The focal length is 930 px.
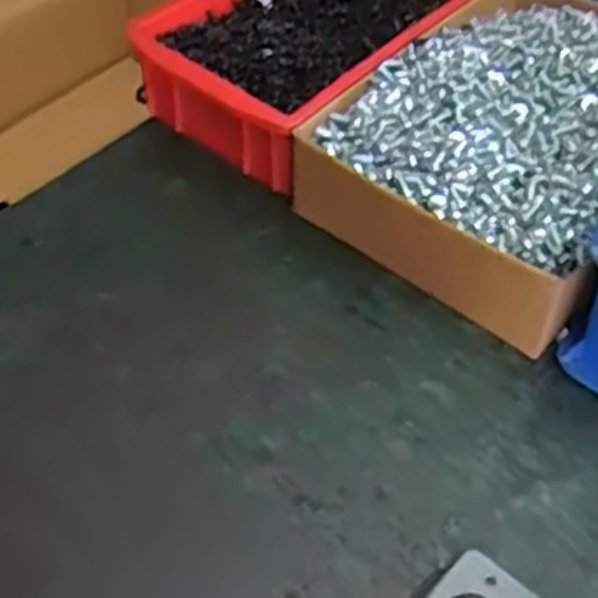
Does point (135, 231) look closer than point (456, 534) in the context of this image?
No

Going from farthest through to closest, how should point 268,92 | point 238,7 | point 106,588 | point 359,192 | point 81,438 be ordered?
point 238,7 > point 268,92 > point 359,192 > point 81,438 > point 106,588

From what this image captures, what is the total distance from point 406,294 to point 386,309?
14mm

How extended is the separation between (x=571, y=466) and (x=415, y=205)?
139 mm

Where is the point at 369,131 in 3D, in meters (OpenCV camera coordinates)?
(0.036, -0.086, 0.476)

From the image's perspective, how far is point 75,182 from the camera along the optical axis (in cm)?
53.2

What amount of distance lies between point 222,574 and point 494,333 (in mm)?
179

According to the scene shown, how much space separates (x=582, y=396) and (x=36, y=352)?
0.262 metres

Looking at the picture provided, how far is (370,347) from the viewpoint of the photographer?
0.457 m

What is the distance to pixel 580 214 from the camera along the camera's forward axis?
0.441m

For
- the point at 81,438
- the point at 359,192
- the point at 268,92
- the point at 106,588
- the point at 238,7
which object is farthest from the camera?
the point at 238,7

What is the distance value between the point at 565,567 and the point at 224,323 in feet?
0.640

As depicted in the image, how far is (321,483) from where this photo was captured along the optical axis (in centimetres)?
41.1

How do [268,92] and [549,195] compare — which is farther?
[268,92]

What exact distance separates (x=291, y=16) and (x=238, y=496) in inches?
12.12

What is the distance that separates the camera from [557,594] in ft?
1.228

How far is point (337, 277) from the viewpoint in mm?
485

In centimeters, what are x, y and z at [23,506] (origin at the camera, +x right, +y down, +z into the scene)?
(-11.9, 9.0, 40.0)

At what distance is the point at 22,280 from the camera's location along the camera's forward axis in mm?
477

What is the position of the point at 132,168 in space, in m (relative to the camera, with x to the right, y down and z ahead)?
(-0.095, -0.075, 0.530)

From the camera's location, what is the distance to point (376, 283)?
0.485 metres

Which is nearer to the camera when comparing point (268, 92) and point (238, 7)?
point (268, 92)

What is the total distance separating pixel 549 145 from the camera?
1.534 feet
